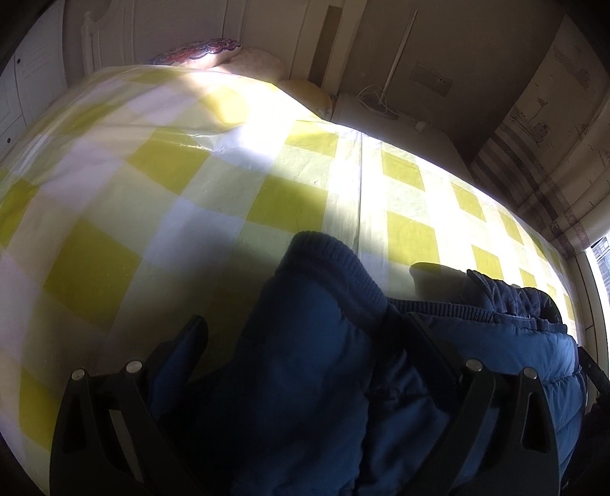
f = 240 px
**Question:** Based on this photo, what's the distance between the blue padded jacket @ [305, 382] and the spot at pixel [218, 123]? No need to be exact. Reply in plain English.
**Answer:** 23 cm or so.

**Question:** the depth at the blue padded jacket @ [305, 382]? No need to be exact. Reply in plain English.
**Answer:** 9 cm.

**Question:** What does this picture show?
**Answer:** A blue padded garment lies in front of two dark gripper fingers on a yellow and white checked cover, with a patterned curtain and pale furniture behind.

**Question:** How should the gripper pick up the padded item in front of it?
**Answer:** Pinch a fold of fabric and lift gently.

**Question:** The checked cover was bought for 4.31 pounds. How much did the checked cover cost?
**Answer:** The checked cover cost 4.31 pounds.

